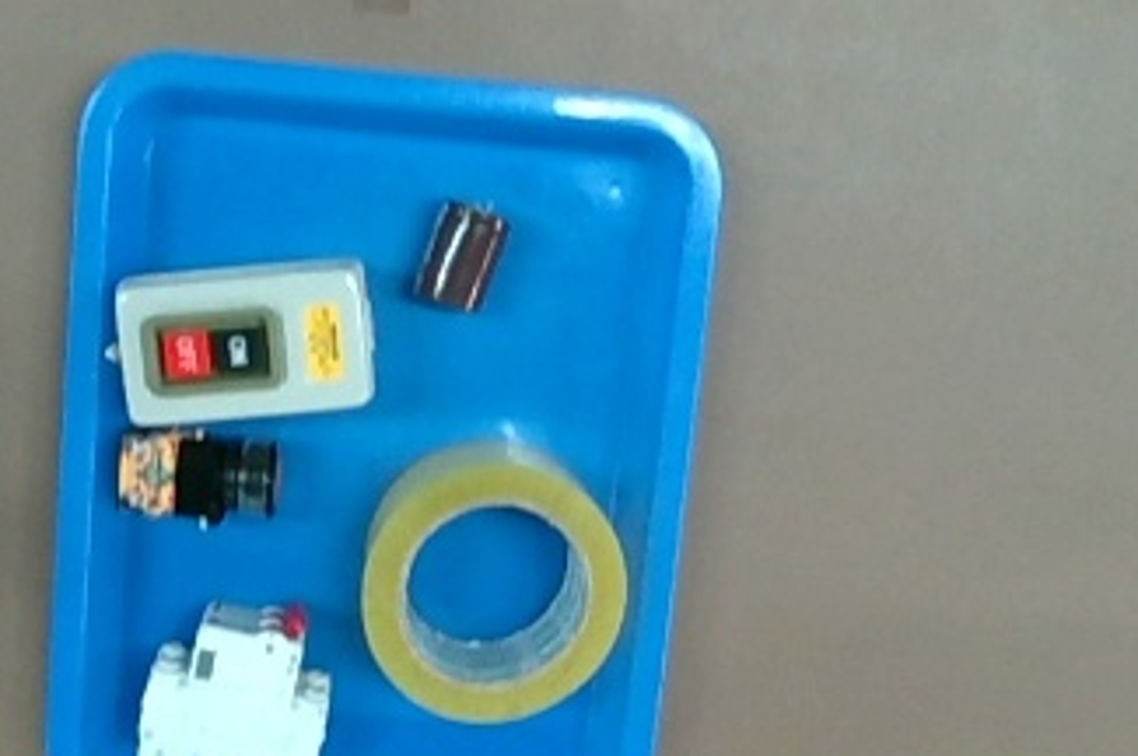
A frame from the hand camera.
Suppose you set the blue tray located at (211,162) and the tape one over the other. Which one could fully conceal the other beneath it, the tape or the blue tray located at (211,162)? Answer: the blue tray
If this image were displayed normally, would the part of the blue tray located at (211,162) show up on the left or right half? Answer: left
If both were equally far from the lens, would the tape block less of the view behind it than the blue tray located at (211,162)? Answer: yes
